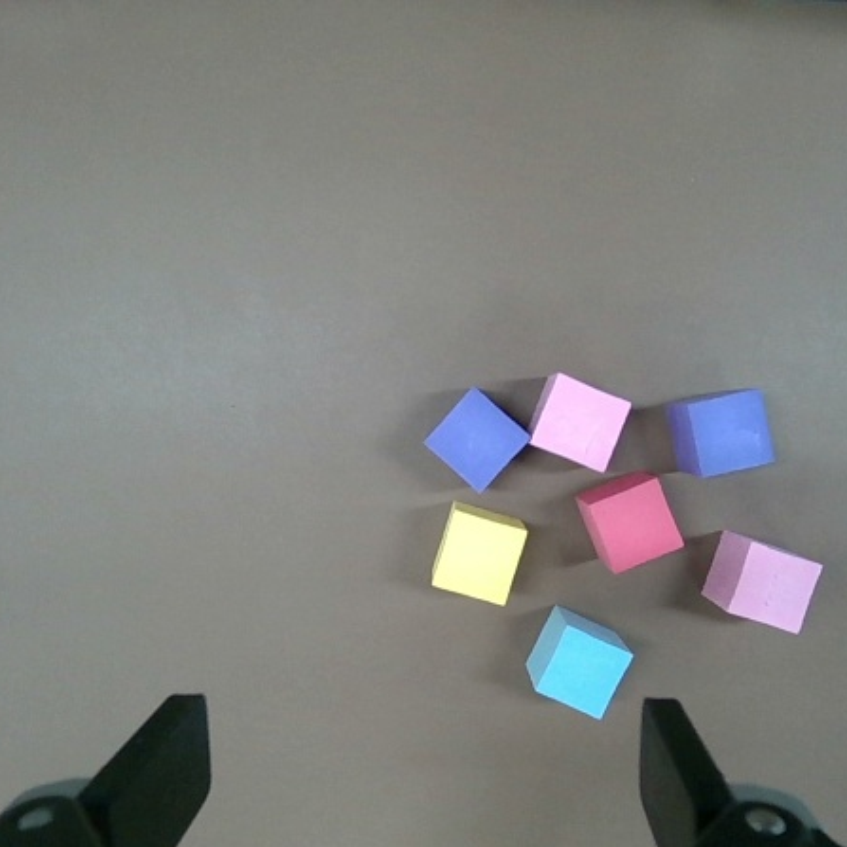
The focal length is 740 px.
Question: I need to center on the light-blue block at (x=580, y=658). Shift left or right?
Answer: right

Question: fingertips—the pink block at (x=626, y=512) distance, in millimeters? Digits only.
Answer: 436

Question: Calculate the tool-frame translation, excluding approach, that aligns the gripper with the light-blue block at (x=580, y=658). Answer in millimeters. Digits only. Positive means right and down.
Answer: (97, 129)

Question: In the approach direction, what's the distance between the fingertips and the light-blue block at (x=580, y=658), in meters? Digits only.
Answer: 0.408

